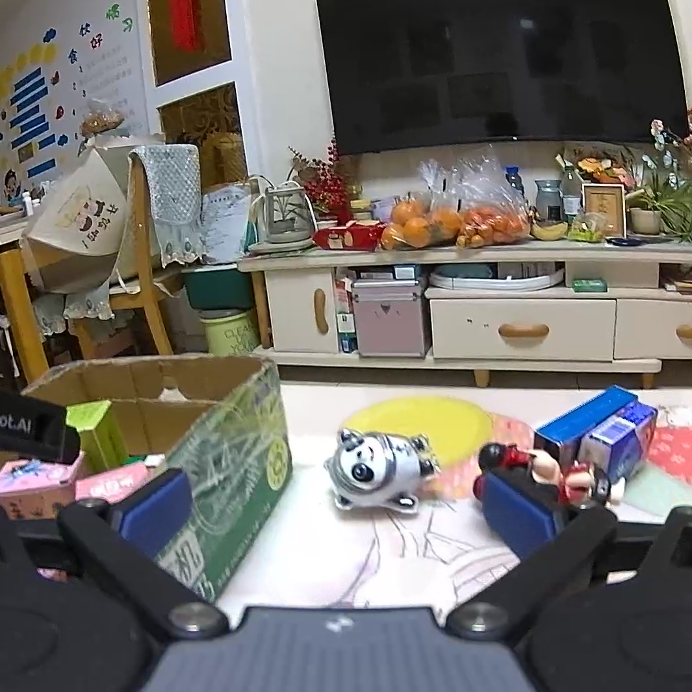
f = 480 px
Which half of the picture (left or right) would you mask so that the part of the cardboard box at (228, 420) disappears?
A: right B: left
B
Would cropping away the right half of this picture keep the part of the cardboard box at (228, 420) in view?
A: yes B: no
A
